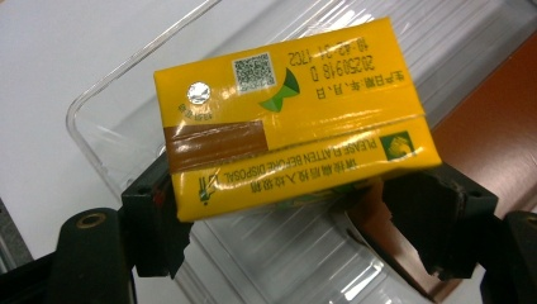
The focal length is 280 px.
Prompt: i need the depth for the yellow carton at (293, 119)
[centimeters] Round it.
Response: 7 cm.

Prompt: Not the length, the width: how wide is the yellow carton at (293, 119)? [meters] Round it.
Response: 0.04 m.

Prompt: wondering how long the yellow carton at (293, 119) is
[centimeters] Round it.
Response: 7 cm.

